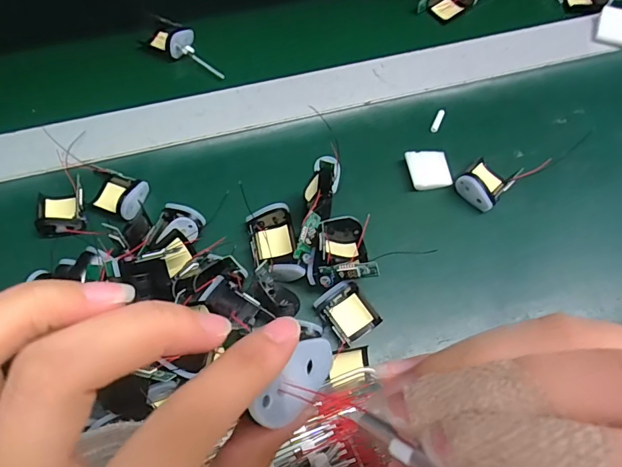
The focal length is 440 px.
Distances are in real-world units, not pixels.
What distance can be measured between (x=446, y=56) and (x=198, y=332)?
0.45 metres

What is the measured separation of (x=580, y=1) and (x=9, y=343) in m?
0.60

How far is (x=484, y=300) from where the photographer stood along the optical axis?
14.13 inches

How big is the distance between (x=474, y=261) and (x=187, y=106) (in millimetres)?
293

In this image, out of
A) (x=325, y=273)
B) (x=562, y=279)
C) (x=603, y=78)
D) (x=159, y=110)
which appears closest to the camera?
(x=325, y=273)

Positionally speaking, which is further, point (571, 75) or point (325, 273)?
point (571, 75)

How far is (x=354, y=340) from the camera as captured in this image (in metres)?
0.34

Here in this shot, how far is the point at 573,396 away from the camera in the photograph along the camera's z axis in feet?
0.27

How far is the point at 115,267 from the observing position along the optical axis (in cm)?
32.1

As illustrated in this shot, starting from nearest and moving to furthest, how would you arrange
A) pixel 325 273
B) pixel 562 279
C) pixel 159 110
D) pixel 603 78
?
pixel 325 273, pixel 562 279, pixel 159 110, pixel 603 78

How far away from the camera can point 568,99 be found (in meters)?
0.46

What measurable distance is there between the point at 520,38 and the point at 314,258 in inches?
13.09

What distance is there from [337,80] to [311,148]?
0.270 ft

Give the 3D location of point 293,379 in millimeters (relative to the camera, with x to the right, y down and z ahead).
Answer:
(-5, 44, 129)

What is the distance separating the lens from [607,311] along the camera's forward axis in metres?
0.36

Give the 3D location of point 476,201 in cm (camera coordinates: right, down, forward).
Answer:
(13.9, -2.6, 38.7)

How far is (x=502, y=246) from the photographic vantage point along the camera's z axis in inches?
15.03

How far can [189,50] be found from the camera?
1.461ft

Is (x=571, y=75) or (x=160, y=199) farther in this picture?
(x=571, y=75)

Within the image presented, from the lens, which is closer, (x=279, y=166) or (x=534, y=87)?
(x=279, y=166)

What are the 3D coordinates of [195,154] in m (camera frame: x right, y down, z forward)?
(-0.104, -0.069, 0.401)

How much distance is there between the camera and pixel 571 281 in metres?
0.37

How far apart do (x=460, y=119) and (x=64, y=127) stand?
359 mm
